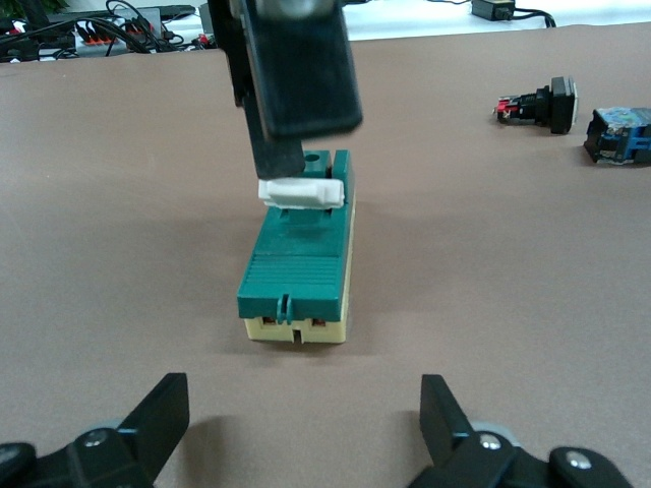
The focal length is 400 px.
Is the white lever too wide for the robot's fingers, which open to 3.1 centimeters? Nope
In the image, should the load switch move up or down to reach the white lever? Up
